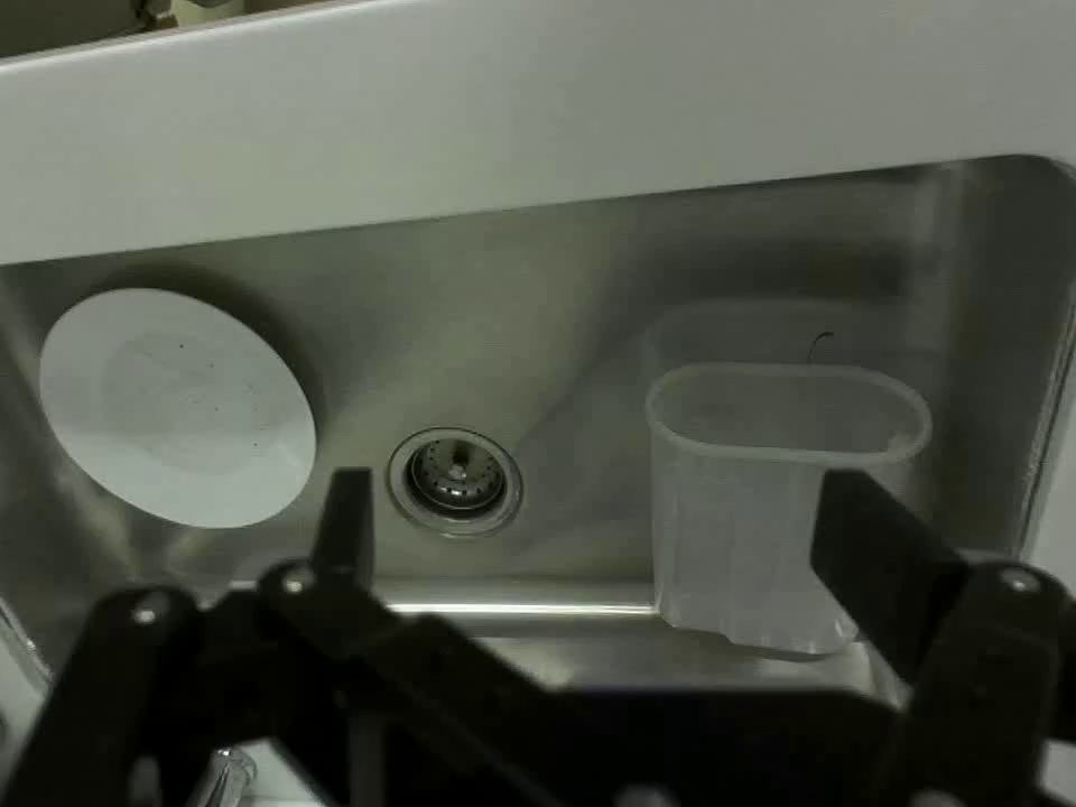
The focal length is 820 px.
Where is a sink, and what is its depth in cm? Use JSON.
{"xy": [475, 314], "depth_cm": 59.3}
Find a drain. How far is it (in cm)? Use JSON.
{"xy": [455, 476], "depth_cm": 69.1}
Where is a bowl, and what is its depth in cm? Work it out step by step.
Pixel: (179, 410)
Endpoints: (52, 328), (302, 487)
Apparent span = √((302 - 52)² + (487 - 328)²) = 296 px
Physical span ≈ 23.5 cm
Distance from the camera = focal length × physical span / apparent span = 820 × 23.5 / 296 = 65.1 cm
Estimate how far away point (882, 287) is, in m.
0.526
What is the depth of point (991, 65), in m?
0.319
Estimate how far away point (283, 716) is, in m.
0.119
